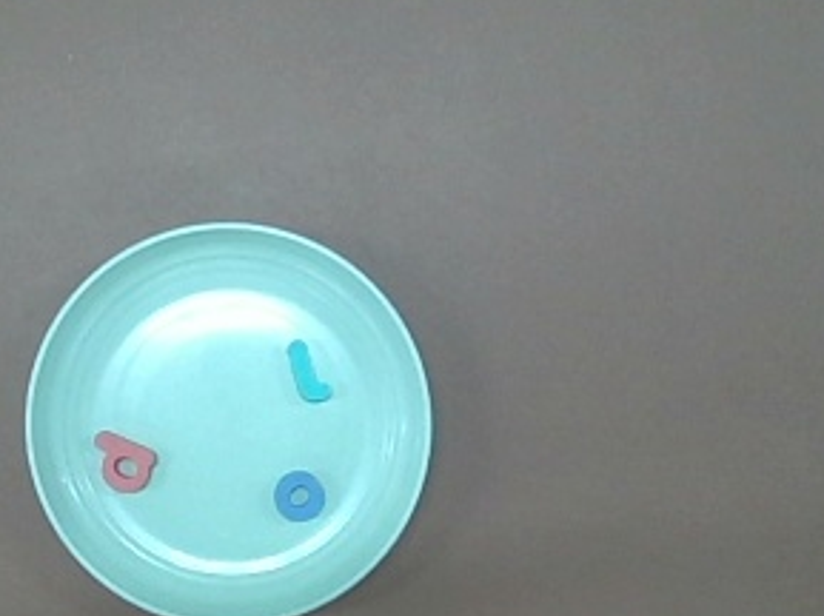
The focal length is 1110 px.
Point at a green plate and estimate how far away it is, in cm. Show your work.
Pixel: (226, 392)
Endpoints: (27, 424), (429, 424)
Apparent span = 429 - 27 = 402 px
Actual span ≈ 19.6 cm
Distance from the camera = focal length * actual span / apparent span = 1110 * 19.6 / 402 = 54.1 cm
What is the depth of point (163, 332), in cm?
55.2
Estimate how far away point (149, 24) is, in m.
0.539
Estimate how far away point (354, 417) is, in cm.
55.6
